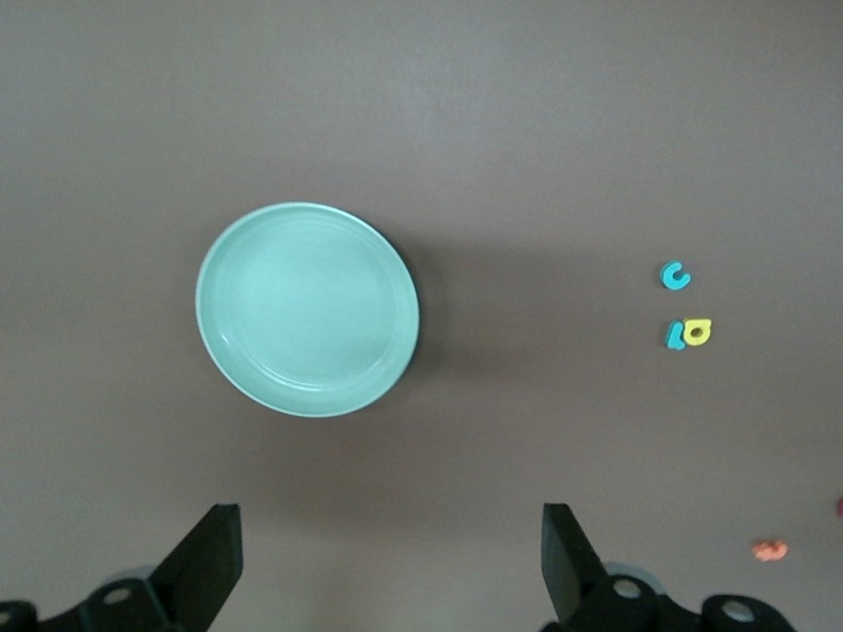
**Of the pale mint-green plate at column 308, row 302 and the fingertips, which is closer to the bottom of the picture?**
the fingertips

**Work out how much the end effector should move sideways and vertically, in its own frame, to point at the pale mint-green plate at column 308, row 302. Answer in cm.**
left by 9.8 cm, up by 5.3 cm

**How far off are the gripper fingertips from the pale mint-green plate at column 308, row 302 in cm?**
33.1 cm

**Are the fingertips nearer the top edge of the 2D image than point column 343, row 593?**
yes

